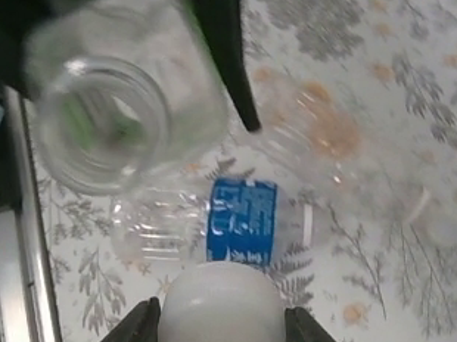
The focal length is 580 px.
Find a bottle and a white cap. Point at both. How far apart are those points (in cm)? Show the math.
Bottle: pixel (238, 220), depth ≈ 40.3 cm
White cap: pixel (221, 326), depth ≈ 13.8 cm
Offset in the image plane ≈ 3.7 cm
Depth offset = 40.3 - 13.8 = 26.5 cm
Straight-line distance = sqrt(offset in the image plane^2 + depth offset^2) = sqrt(3.7^2 + 26.5^2) = 26.8 cm
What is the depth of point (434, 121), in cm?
48.7
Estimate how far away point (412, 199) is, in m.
0.463
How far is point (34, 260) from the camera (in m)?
0.471
